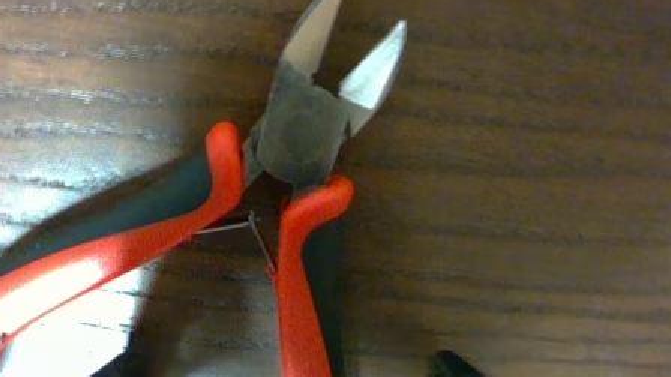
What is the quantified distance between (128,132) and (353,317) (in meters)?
0.054

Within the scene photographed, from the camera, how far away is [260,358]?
9.5cm

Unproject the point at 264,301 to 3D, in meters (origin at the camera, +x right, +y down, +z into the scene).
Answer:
(-0.014, 0.022, 0.091)

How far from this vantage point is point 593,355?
10.2cm

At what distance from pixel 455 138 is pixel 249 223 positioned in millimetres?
39

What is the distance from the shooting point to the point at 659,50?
0.087 metres

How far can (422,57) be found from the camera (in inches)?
3.24

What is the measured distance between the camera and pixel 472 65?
8.4cm

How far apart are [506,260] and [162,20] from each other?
0.074m

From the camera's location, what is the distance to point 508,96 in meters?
0.086

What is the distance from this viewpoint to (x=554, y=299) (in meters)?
0.098

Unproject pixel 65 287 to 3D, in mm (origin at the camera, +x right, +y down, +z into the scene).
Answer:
(-46, 17, 78)

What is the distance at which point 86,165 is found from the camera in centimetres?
8.1

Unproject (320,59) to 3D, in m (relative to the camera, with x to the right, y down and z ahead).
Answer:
(-0.003, -0.021, 0.080)

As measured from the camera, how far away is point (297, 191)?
0.264ft

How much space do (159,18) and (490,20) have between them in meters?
0.053

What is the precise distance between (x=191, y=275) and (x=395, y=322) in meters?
0.040

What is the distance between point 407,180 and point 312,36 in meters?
0.029

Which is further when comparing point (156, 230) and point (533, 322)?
point (533, 322)

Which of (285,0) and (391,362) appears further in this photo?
(391,362)
